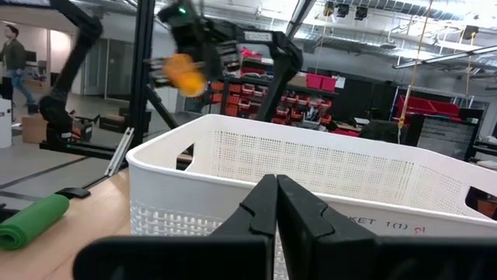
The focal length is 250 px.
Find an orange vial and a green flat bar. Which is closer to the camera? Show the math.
Orange vial: at (185, 70), depth ≈ 40.2 cm
Green flat bar: at (35, 220), depth ≈ 36.4 cm
Compare the depths: 36.4 < 40.2
Answer: green flat bar
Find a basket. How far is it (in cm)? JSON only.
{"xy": [311, 171], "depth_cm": 41.5}
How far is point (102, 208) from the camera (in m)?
0.48
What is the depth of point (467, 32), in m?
3.58
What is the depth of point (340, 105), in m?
3.58
